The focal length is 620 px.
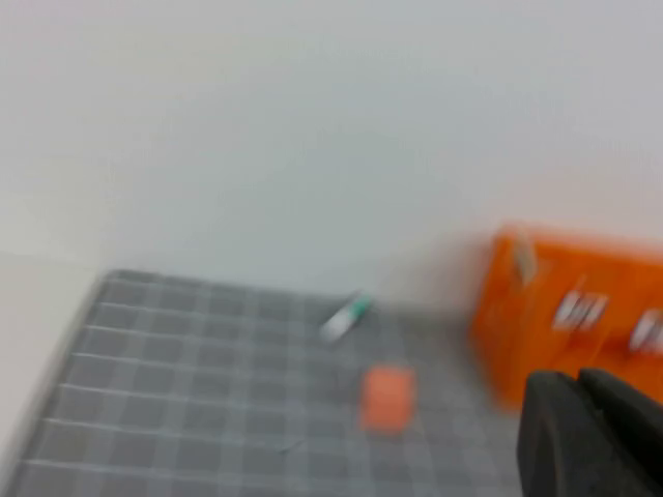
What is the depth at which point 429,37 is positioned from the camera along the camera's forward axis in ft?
1.826

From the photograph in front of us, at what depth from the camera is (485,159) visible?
0.608 m

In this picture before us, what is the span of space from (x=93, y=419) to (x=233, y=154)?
275 millimetres

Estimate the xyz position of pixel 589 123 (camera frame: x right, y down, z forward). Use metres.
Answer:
(0.244, -0.124, 0.586)

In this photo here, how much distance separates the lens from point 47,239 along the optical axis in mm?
676

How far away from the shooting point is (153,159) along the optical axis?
62.5 centimetres

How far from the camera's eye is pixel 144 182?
638 millimetres

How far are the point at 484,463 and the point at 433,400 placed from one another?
0.079 meters

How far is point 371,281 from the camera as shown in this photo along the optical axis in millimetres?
685

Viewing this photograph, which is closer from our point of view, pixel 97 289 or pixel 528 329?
pixel 528 329

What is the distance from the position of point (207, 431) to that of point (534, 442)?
1.443 feet

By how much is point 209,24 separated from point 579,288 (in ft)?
1.385

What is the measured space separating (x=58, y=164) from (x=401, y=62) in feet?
1.156

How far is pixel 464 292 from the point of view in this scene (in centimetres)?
68.6

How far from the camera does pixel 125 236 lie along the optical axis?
26.40 inches

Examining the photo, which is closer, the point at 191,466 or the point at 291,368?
the point at 191,466

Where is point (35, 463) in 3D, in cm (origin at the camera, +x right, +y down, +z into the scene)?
(-21.4, 15.2, 46.4)

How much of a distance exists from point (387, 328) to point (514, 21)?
323 mm

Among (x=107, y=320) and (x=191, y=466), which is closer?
(x=191, y=466)

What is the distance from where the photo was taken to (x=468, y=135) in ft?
1.958

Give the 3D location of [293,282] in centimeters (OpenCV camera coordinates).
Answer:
(-3.7, 2.8, 69.1)
